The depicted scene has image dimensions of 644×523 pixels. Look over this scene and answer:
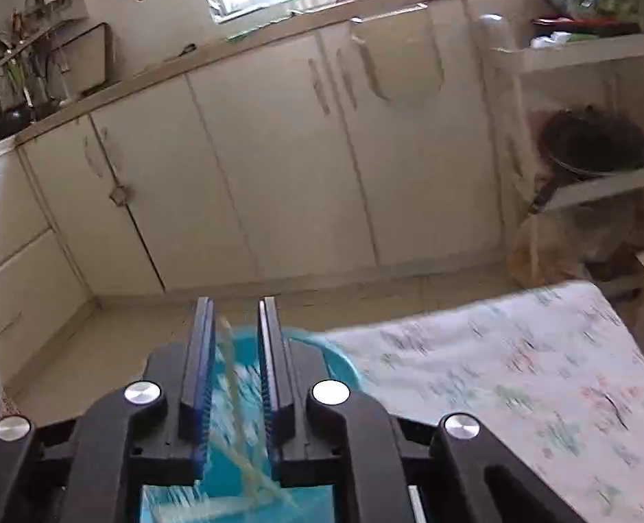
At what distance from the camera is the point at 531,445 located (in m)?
0.28

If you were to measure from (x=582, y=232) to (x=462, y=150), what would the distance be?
0.37 meters

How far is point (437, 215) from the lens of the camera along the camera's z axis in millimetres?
1108

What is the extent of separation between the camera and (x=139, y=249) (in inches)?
52.13

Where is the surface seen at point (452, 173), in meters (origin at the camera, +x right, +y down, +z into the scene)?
(0.341, -0.214, 1.035)

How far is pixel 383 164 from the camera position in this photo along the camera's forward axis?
105.3 cm

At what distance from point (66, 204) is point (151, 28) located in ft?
2.61

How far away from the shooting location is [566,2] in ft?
1.96

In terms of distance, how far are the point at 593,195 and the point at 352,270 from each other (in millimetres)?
716

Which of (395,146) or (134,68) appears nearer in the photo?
(395,146)

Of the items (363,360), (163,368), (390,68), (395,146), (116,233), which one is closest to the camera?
(163,368)

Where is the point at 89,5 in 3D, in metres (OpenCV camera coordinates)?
(-0.956, -1.092, 1.351)

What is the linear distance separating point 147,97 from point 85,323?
3.068 ft

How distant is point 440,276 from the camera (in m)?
1.21

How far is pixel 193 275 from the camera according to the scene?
1.35 metres

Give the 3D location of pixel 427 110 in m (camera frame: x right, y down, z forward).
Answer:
(0.268, -0.354, 0.961)

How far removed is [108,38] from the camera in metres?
1.42

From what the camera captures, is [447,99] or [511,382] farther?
[447,99]

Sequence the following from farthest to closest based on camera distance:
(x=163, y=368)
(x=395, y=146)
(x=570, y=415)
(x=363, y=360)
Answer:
(x=395, y=146)
(x=363, y=360)
(x=570, y=415)
(x=163, y=368)

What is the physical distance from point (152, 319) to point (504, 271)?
1152 mm

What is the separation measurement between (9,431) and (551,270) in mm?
1008

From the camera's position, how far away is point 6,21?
4.407ft

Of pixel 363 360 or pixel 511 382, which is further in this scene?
pixel 363 360
